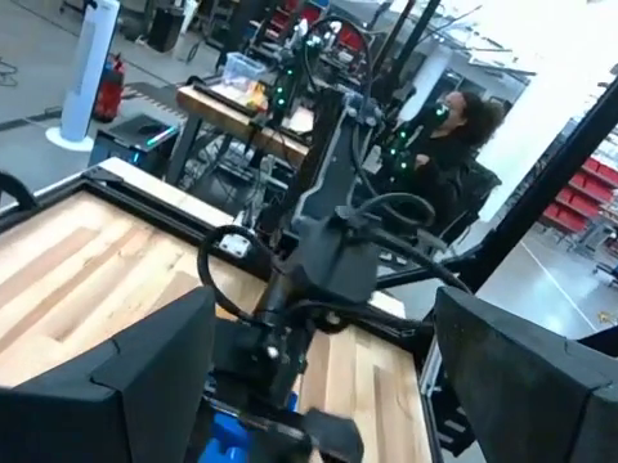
(1) Measure point (129, 434) to point (220, 158), straight line. Report lengths in inches.
Solution: 108.3 inches
(2) the depth at point (196, 53)? Report lengths in inches.
Solution: 204.2 inches
(3) Is point (220, 158) more remote from the camera than point (129, 434)?
Solution: yes
